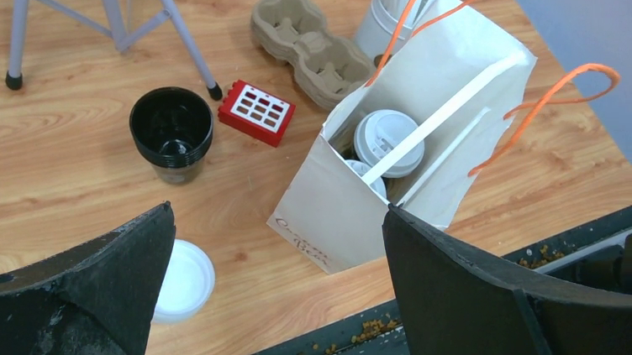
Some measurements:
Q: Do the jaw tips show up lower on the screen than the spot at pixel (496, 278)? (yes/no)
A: No.
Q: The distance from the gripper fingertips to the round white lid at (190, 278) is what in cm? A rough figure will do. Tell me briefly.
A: 31 cm from the fingertips.
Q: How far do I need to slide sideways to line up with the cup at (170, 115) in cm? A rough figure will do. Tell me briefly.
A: Estimate: 14 cm left.
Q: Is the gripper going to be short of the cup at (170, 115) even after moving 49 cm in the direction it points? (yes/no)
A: no
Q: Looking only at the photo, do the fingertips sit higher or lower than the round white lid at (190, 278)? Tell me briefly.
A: In the photo, the fingertips appear higher than the round white lid at (190, 278).
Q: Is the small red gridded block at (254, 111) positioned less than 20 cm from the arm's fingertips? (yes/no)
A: no
